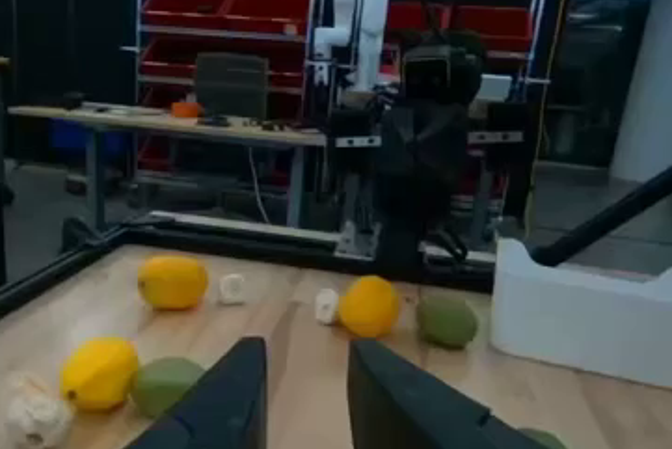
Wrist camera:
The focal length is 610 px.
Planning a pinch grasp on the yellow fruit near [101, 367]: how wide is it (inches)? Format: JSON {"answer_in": 2.0}
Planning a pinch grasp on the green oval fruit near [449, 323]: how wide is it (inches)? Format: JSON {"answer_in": 2.2}
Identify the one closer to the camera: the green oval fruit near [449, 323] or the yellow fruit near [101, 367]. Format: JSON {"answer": "yellow fruit"}
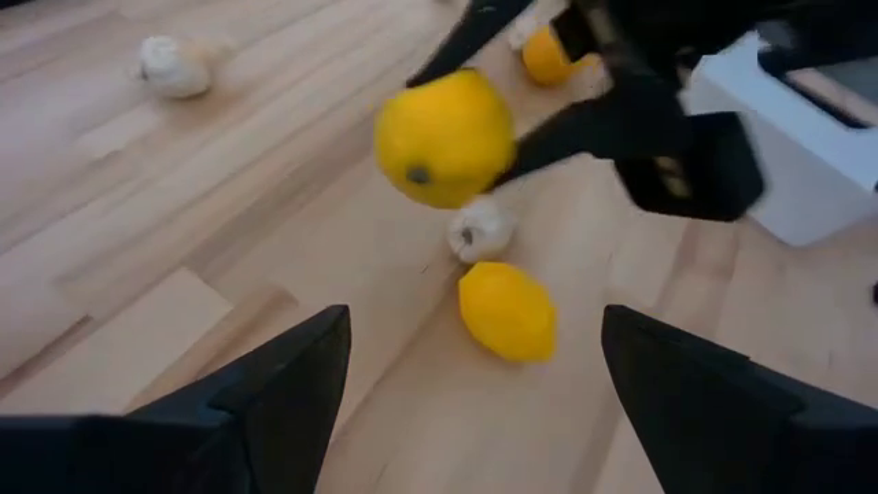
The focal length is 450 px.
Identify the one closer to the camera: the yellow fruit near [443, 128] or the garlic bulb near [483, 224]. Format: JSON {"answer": "yellow fruit"}
